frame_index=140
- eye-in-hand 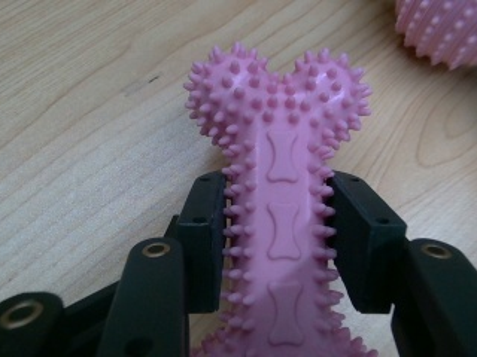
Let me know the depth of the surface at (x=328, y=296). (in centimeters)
Somewhere near 7.8 centimetres.

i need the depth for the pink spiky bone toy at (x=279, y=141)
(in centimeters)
Roughly 9.0 centimetres from the viewpoint.

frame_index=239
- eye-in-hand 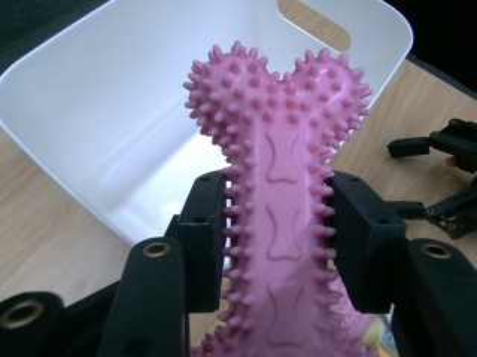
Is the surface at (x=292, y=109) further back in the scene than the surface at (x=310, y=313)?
Yes

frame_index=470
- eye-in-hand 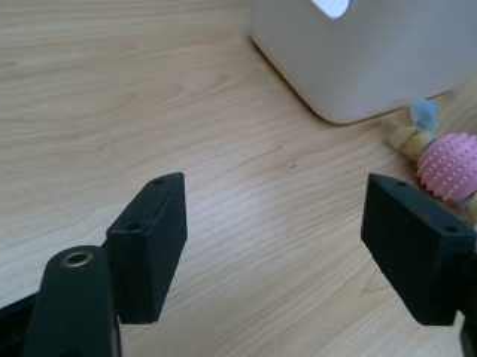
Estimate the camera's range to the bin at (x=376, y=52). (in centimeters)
23.5 centimetres or so.

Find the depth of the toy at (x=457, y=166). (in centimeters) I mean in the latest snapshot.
Somewhere near 25.0 centimetres.

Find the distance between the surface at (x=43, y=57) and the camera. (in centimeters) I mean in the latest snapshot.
It's 27.1 centimetres away.

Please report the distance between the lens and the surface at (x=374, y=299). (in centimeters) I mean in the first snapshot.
Depth: 7.7 centimetres.

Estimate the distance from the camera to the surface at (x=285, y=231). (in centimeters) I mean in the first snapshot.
The depth is 8.3 centimetres.

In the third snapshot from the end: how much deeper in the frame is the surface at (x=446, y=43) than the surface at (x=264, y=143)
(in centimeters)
3.8 centimetres more distance.

